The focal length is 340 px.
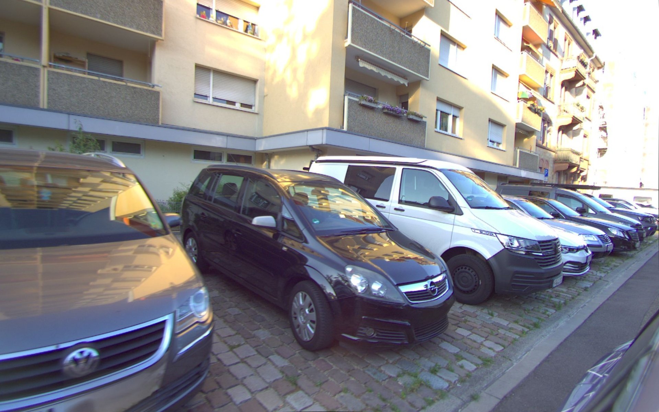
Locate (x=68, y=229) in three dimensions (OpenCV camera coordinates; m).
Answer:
(-1.98, 0.20, 2.62)

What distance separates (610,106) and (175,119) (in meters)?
38.7

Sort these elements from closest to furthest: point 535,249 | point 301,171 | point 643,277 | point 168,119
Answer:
point 535,249, point 301,171, point 643,277, point 168,119

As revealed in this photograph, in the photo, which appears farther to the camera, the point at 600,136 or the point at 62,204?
the point at 600,136

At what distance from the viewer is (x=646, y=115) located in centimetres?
4404

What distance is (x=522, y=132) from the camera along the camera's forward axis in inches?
909

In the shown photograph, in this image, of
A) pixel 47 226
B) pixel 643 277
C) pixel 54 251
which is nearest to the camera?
pixel 54 251

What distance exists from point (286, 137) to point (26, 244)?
30.7 feet

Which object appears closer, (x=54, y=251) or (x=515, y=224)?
(x=54, y=251)

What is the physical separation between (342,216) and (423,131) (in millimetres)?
10142

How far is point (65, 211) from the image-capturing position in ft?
10.8

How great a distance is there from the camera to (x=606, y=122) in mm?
35478

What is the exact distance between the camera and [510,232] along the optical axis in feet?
14.5

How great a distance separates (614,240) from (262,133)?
11.3 metres

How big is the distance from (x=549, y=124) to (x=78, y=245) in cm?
2904

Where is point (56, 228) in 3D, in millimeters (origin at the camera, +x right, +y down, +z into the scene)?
(-1943, 187, 2467)

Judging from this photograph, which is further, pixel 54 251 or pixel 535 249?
pixel 535 249

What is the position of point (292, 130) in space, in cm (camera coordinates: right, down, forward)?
(-115, -243, 1202)

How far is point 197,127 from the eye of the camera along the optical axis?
1196 centimetres

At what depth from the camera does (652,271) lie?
7.50 m

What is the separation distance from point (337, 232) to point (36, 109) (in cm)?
968

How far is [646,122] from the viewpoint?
4432cm

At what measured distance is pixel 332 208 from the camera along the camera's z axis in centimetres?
516
